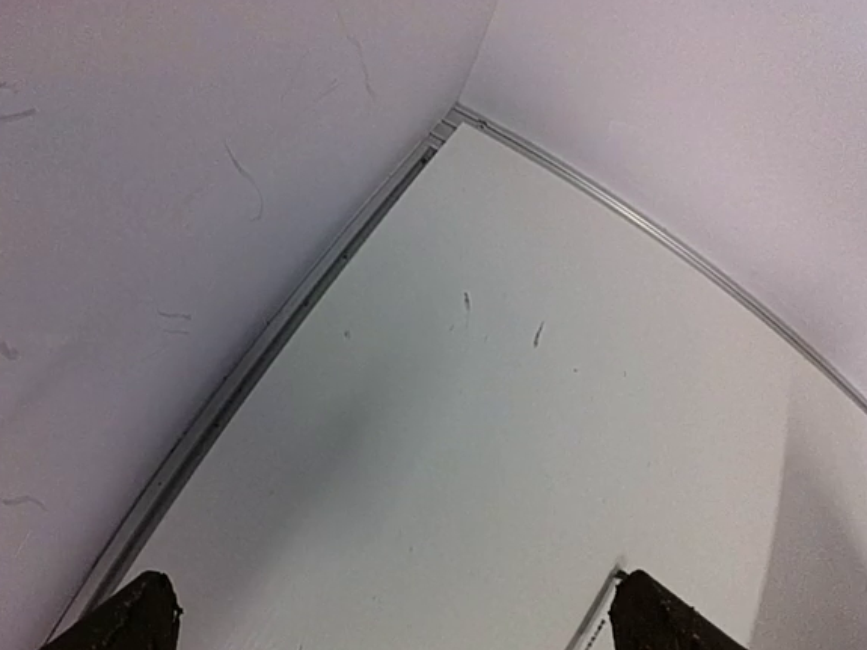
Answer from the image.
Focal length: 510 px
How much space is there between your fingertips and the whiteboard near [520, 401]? About 28.8 cm
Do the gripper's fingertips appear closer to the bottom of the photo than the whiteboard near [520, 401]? Yes
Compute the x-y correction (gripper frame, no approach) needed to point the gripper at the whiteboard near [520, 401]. Right: 8.8 cm, down: 10.9 cm
